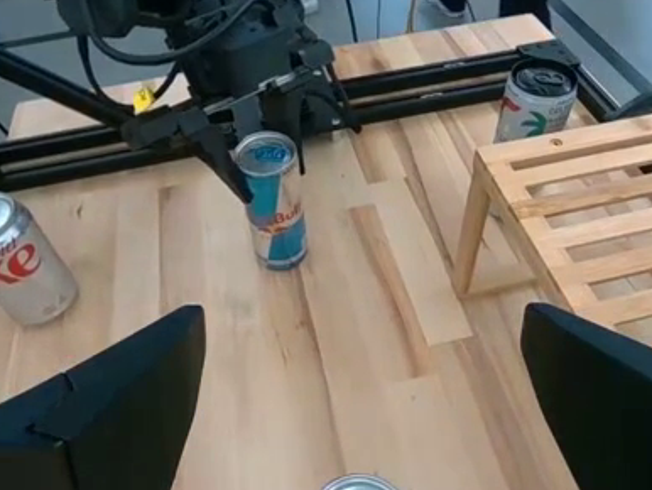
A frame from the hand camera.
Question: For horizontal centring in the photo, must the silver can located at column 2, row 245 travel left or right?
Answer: right

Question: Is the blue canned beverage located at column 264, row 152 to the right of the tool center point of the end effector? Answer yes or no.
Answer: no

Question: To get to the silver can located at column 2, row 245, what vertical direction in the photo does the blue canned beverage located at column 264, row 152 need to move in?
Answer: down

